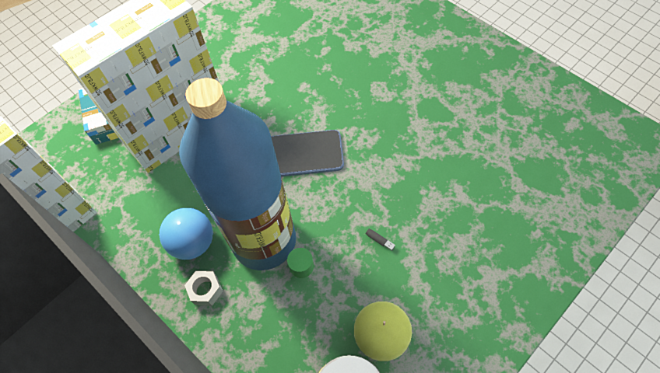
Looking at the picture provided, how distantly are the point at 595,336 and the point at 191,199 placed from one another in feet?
3.61

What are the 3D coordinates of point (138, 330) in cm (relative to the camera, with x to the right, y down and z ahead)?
(-15.6, 11.8, 41.8)

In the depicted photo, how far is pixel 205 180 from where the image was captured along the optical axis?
0.47 meters

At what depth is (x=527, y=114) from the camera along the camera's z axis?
2.525 feet

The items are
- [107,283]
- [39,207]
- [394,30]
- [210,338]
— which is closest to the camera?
[107,283]

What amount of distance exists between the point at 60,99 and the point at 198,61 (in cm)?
131.5

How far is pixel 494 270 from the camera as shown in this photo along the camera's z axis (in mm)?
656

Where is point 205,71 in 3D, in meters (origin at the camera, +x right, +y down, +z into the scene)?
(-0.169, -0.156, 0.691)

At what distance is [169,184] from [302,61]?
293mm

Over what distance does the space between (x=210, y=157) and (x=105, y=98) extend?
238 mm

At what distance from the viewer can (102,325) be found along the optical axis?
2.103 ft

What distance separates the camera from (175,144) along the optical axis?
0.75m

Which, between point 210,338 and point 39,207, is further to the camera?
point 210,338

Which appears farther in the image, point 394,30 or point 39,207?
point 394,30

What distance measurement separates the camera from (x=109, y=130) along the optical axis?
2.494ft

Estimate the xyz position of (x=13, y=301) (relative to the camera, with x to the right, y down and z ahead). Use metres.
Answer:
(-0.375, 0.136, 0.606)

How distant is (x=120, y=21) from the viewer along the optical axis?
598 millimetres

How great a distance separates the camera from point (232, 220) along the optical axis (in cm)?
53.3

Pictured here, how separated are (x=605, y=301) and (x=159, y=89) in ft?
4.06

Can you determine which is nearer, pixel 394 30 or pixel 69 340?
pixel 69 340

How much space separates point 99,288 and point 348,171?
38.9 centimetres

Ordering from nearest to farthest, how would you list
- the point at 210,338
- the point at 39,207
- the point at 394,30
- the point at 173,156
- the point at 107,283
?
the point at 107,283 < the point at 39,207 < the point at 210,338 < the point at 173,156 < the point at 394,30

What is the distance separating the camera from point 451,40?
2.780 ft
